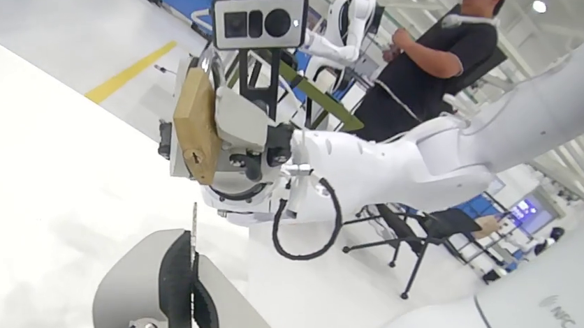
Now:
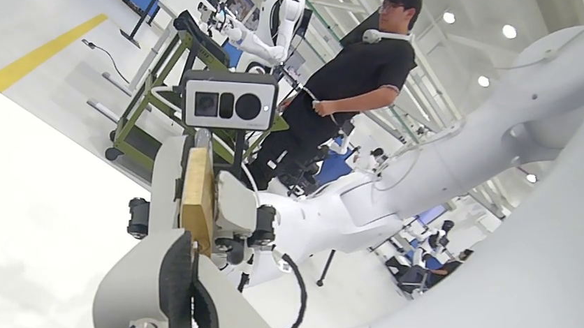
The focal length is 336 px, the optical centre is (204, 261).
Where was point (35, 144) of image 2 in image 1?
[110, 135]
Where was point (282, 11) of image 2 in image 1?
[351, 10]
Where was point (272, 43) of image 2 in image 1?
[342, 43]
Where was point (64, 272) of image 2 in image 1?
[133, 244]
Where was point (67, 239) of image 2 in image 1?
[137, 216]
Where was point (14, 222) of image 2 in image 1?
[89, 197]
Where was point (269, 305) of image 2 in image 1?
[345, 318]
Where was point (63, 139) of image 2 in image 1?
[136, 132]
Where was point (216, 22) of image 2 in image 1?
hidden
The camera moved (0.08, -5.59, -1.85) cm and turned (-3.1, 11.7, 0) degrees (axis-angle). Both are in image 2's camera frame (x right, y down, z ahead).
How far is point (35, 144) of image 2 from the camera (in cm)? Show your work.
Same point in image 1: (110, 135)
Lens distortion: small
Corrected for the turn = (110, 135) rotated by (3.1, -11.7, 0) degrees = (27, 102)
Disparity in y = 102 − 144 = -42 px
Pixels from centre = 102 − 261 = -159 px
Depth = (focal length × move down − pixels from centre × move ahead) / disparity = (336 × (-5.59) − (-159) × (-1.85)) / (-42) = (-1878.24 − 294.15) / (-42) = -2172.39 / (-42) = 51.7 cm
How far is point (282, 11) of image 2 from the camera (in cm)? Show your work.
Same point in image 1: (351, 10)
Lens distortion: too large to triangulate
Estimated depth ≈ 223.9 cm
